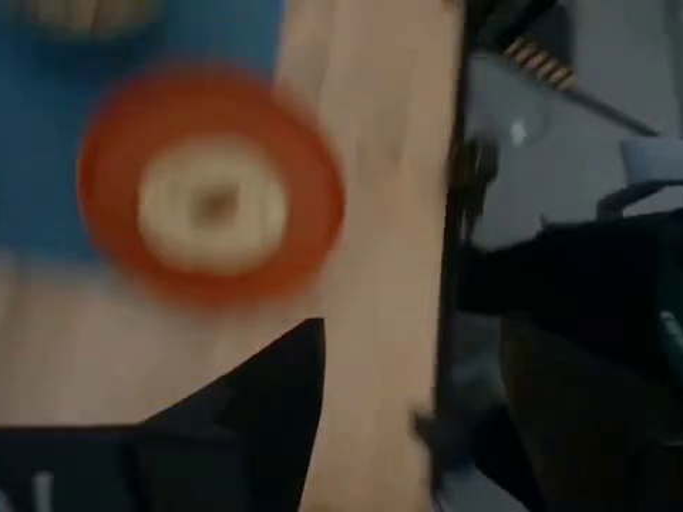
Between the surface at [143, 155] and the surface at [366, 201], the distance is 19.8 cm.
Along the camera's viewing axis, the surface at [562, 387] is 7.3 cm out.
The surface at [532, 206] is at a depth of 176.9 cm.
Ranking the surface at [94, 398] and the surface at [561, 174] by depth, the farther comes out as the surface at [561, 174].
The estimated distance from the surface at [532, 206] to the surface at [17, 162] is 173.6 cm.
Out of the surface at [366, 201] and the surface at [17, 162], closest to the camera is the surface at [17, 162].
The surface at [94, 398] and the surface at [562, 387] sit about 33.4 cm from each other.
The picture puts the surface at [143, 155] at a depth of 36.9 cm.
